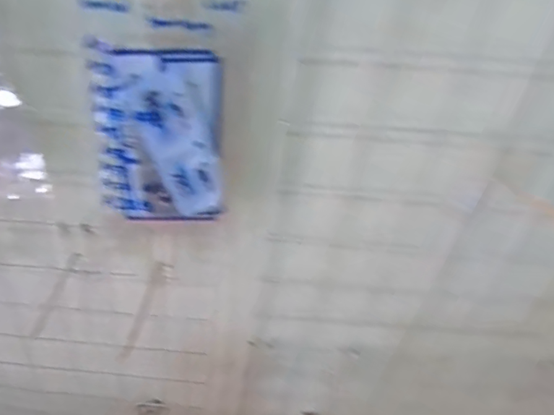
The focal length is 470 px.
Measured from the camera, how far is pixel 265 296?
20.67 inches

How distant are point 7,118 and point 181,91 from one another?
0.146m

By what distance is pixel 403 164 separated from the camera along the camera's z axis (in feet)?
1.458

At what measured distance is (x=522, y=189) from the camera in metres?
0.457

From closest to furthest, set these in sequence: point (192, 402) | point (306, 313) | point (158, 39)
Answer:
point (158, 39)
point (306, 313)
point (192, 402)

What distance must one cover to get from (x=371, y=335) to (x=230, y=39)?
0.379 meters

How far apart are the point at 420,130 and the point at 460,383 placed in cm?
37.4

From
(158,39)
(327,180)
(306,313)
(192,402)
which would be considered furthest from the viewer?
(192,402)

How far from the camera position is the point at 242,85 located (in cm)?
36.2

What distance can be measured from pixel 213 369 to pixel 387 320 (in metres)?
0.217

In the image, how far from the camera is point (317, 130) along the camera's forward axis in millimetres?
415

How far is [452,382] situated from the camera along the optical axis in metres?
0.627

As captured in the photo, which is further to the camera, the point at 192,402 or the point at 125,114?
the point at 192,402

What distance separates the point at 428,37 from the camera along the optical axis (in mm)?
384

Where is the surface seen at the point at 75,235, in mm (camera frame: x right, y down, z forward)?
(-195, 27, 432)

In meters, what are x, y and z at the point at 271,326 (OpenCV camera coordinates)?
(-0.008, 0.142, 0.549)

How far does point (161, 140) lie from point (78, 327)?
293 mm

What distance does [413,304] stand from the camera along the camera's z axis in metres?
0.538

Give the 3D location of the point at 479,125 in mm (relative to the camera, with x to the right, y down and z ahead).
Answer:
(157, -62, 419)

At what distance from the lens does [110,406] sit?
2.048ft

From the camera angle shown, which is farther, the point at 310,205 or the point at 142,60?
the point at 310,205

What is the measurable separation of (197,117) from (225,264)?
180 millimetres

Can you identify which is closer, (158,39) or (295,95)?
(158,39)
